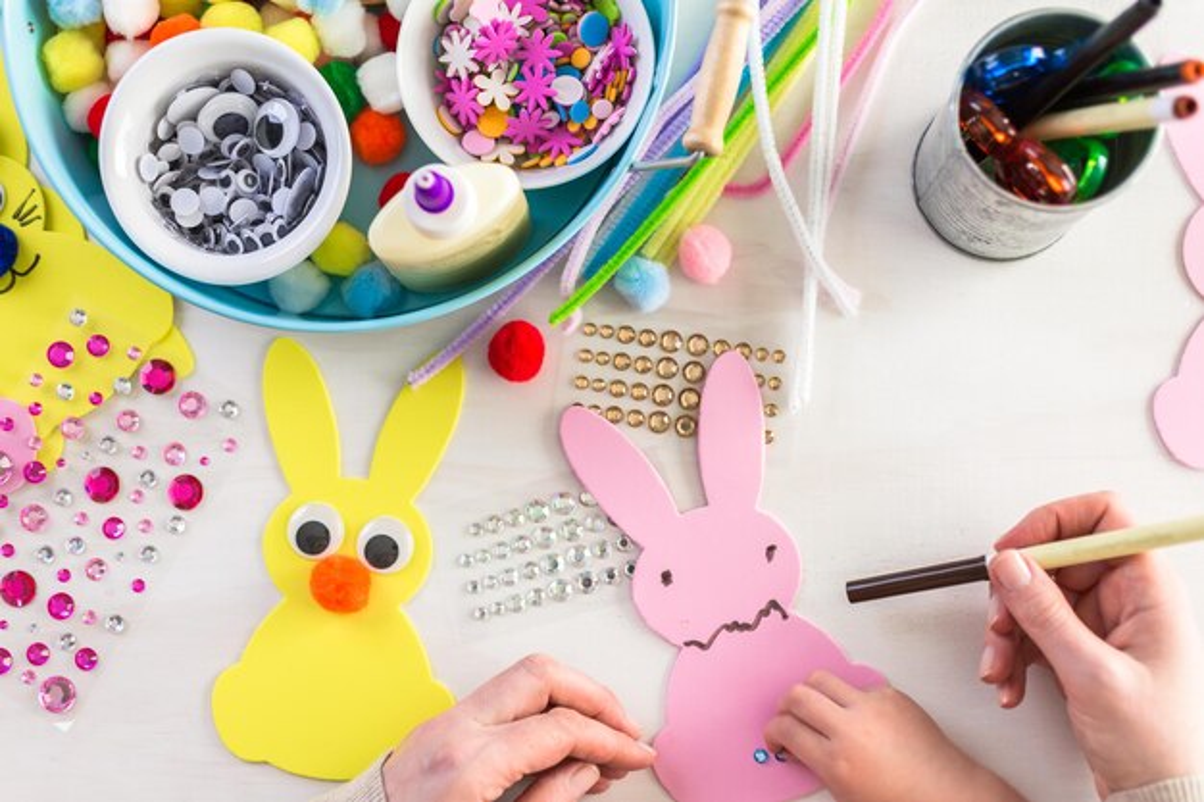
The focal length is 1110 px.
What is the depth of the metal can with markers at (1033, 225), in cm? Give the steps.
Edge pixels: (911, 174), (1101, 20)
Physical size ≈ 12.4 cm
Size in the image = √((1101 − 911)² + (174 − 20)²) = 245 px
Distance = focal length × physical size / size in the image = 1110 × 12.4 / 245 = 56.2 cm
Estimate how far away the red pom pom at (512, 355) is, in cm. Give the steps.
Edge pixels: (516, 319), (516, 383)
Physical size ≈ 3.6 cm
Size in the image = 383 − 319 = 64 px
Distance = focal length × physical size / size in the image = 1110 × 3.6 / 64 = 62.4 cm
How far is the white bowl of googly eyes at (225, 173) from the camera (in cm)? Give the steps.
Edge pixels: (225, 27), (225, 287)
Physical size ≈ 13.7 cm
Size in the image = 287 − 27 = 260 px
Distance = focal length × physical size / size in the image = 1110 × 13.7 / 260 = 58.5 cm
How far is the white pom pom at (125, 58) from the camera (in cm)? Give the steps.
Edge pixels: (146, 41), (110, 80)
Physical size ≈ 3.0 cm
Size in the image = √((146 − 110)² + (80 − 41)²) = 53 px
Distance = focal length × physical size / size in the image = 1110 × 3.0 / 53 = 62.8 cm
